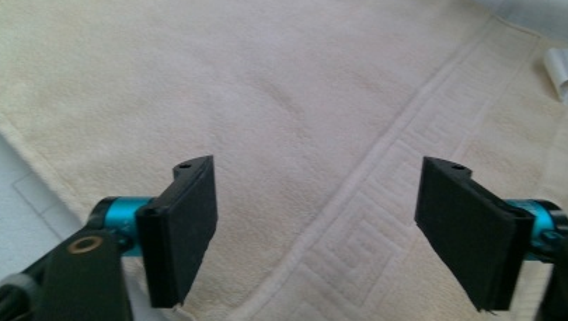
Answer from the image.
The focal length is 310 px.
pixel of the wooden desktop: not found
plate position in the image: no plate in this image
